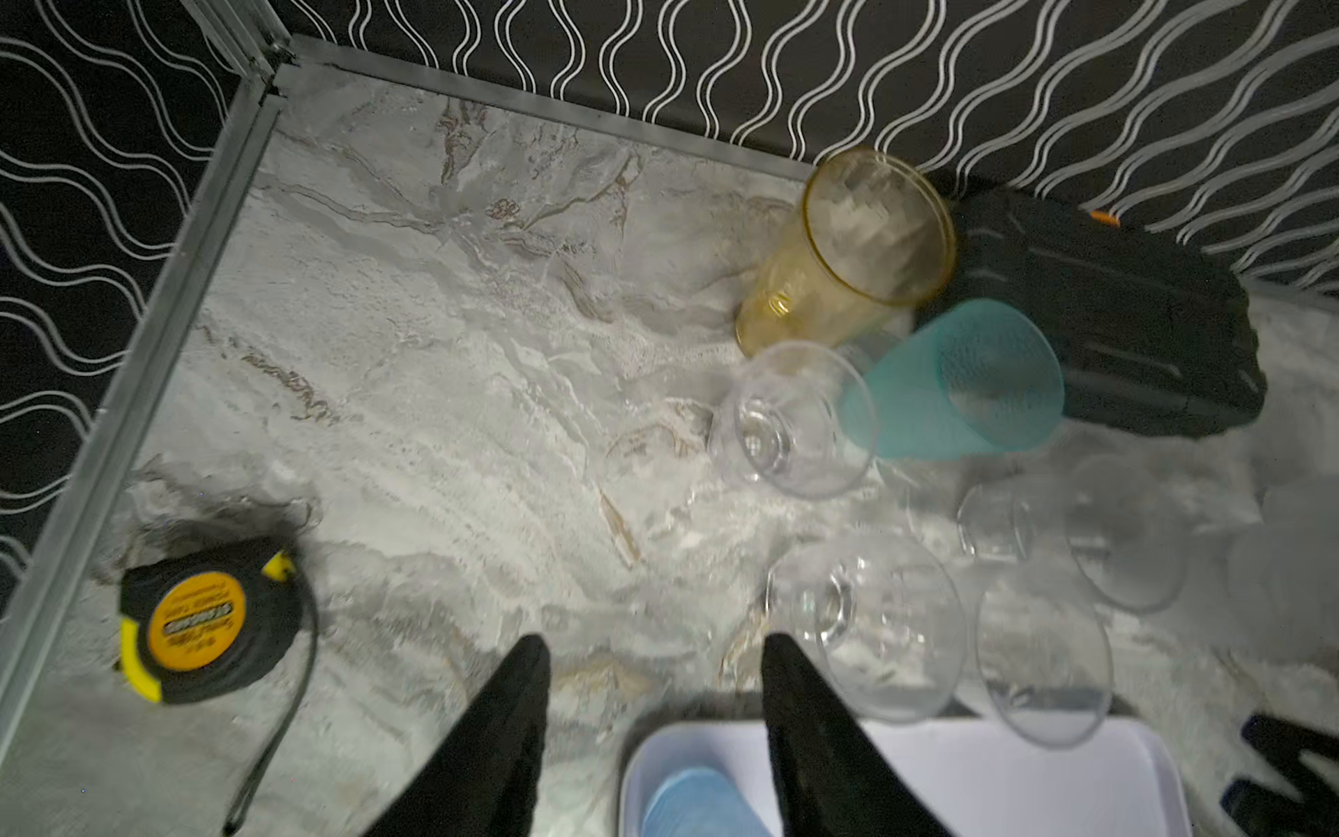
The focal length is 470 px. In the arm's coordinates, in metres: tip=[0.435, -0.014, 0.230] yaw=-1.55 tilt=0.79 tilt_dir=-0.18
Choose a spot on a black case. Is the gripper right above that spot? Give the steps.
Black case: at (1137, 309)
Where the gripper would land: (594, 585)
Gap right in the image ≈ 0.383 m
Gap up in the image ≈ 0.174 m
Image right, in the arm's axes = (cos(yaw), sin(yaw)) = (cos(-1.55), sin(-1.55)) = (0.021, -1.000)
Image up, in the arm's axes = (-sin(yaw), cos(yaw)) = (1.000, 0.021)
Move = gap right · image right + gap up · image up = 0.383 · (0.021, -1.000) + 0.174 · (1.000, 0.021) = (0.182, -0.379) m
Target = tip + move = (0.435, -0.014) + (0.182, -0.379) = (0.617, -0.393) m
Length of the move = √(0.182² + (-0.379)²) = 0.420 m
Lined up (within 0.02 m)? 0.420 ≥ 0.02, so no
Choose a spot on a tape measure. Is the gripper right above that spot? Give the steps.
Tape measure: at (211, 608)
Where the gripper would land: (594, 585)
Gap right in the image ≈ -0.192 m
Gap up in the image ≈ -0.005 m
Image right, in the arm's axes = (cos(yaw), sin(yaw)) = (cos(-1.55), sin(-1.55)) = (0.021, -1.000)
Image up, in the arm's axes = (-sin(yaw), cos(yaw)) = (1.000, 0.021)
Move = gap right · image right + gap up · image up = -0.192 · (0.021, -1.000) + (-0.005) · (1.000, 0.021) = (-0.009, 0.192) m
Target = tip + move = (0.435, -0.014) + (-0.009, 0.192) = (0.426, 0.178) m
Length of the move = √((-0.009)² + 0.192²) = 0.192 m
Lined up (within 0.02 m)? 0.192 ≥ 0.02, so no
